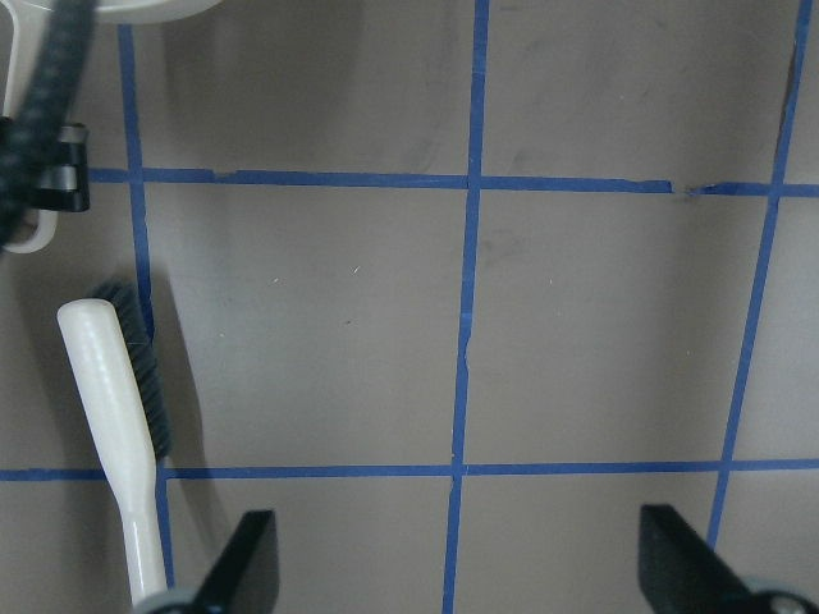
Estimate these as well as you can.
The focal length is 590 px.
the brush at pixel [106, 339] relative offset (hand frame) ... 22cm left, then 2cm up, then 24cm forward
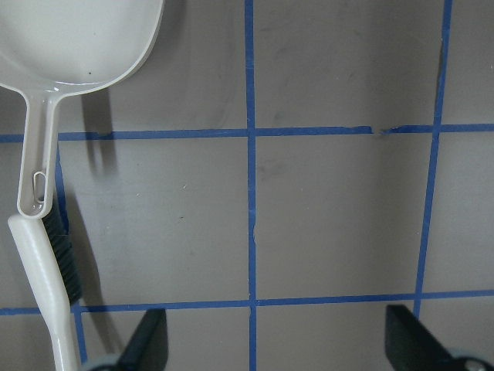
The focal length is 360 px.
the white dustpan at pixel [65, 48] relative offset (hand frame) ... 23cm left, then 19cm up, then 27cm forward
